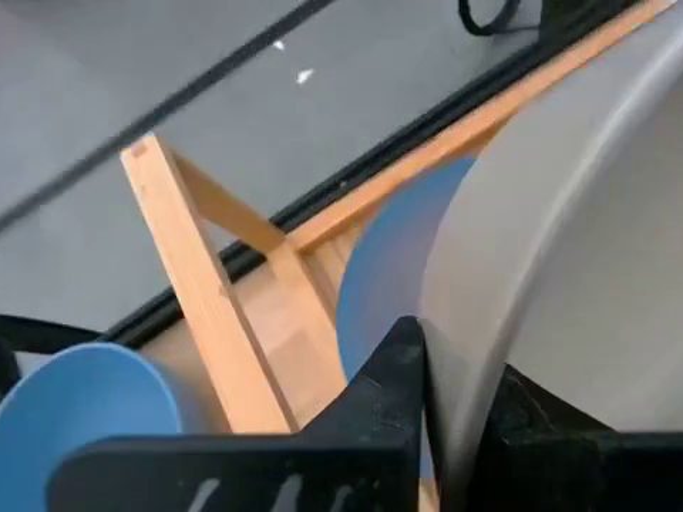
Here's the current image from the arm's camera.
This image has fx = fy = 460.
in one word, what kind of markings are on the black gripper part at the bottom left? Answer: streaks
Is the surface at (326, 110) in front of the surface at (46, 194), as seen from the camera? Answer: Yes.
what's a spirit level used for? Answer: it's used to check whether a surface is perfectly horizontal or vertical.
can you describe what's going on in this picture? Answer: a black gripper is holding the rim of a big pale grey container, seen up close on the right. below it there's a light wooden rack or frame, with a rounded blue item partly hidden behind the container and another blue one at the lower left. the background is a plain grey surface crossed by dark strips.
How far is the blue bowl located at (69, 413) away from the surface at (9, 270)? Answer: 5.1 ft.
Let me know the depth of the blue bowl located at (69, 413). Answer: 1.1 ft.
